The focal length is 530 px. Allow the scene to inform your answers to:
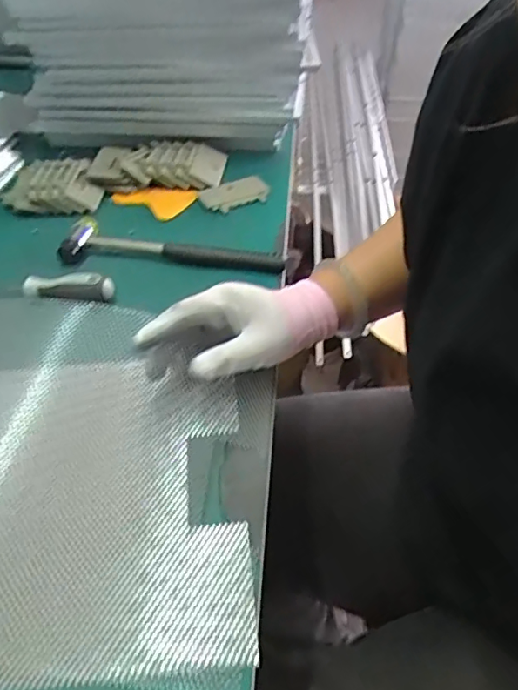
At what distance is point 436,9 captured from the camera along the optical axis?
135.9 centimetres

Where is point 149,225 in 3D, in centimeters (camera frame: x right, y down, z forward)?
(-12.9, -14.1, 62.5)

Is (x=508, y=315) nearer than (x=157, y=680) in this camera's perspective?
Yes

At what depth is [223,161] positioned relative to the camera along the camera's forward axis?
0.716m

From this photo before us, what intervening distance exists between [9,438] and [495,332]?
0.371m

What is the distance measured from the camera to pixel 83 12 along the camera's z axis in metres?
0.595

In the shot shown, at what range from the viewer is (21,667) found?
311 millimetres

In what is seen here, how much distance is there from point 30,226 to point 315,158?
0.663 meters

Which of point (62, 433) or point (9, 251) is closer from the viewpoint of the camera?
point (62, 433)

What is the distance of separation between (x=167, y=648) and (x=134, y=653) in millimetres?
20

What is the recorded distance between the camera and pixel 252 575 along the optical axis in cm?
34.0

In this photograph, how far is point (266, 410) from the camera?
0.432 metres

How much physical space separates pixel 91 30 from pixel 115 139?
5.71 inches

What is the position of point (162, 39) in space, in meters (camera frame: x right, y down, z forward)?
(-0.116, -0.368, 0.637)

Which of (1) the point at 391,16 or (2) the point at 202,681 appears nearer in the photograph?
(2) the point at 202,681

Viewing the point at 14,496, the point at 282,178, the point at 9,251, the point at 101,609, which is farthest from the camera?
the point at 282,178

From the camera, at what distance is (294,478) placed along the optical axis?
561 mm

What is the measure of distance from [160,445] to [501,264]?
10.97 inches

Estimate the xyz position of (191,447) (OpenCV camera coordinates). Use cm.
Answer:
(-5.4, 8.1, 41.8)

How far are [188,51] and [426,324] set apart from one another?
0.480 metres

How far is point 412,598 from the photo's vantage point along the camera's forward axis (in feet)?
1.593

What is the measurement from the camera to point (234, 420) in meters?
0.428

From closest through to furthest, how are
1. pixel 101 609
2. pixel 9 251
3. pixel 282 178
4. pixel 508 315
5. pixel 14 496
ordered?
1. pixel 508 315
2. pixel 101 609
3. pixel 14 496
4. pixel 9 251
5. pixel 282 178
